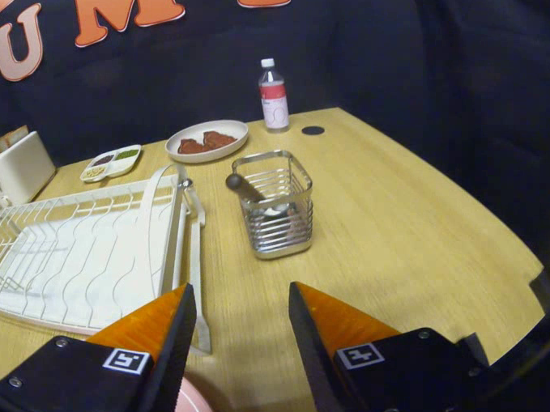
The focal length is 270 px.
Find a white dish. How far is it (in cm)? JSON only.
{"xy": [233, 128], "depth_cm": 63.8}
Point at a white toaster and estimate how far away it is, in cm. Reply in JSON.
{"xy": [18, 171], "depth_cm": 48.7}
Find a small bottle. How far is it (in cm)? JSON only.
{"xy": [273, 83], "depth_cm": 54.3}
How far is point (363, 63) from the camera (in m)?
0.65
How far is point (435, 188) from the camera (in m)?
0.31
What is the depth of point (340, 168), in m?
0.42
